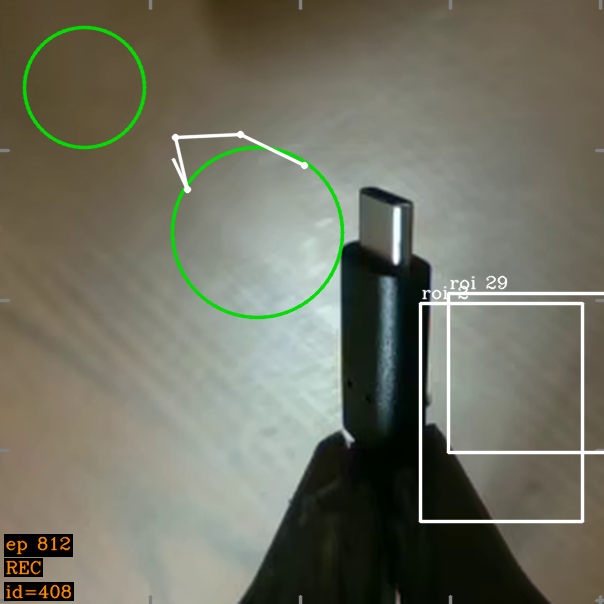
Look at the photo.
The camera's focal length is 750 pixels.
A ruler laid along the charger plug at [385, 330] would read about 2.9 centimeters.
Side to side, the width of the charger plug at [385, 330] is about 1.0 centimeters.
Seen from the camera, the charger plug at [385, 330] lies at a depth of 8.3 centimeters.
